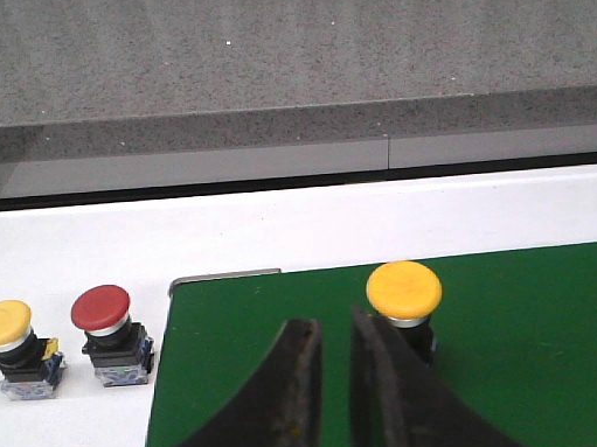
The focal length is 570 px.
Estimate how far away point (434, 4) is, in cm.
70.0
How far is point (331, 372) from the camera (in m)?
0.343
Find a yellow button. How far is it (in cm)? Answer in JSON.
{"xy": [403, 290], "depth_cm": 30.5}
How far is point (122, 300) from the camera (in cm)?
39.3
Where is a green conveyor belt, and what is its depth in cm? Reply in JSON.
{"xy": [574, 344], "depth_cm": 34.8}
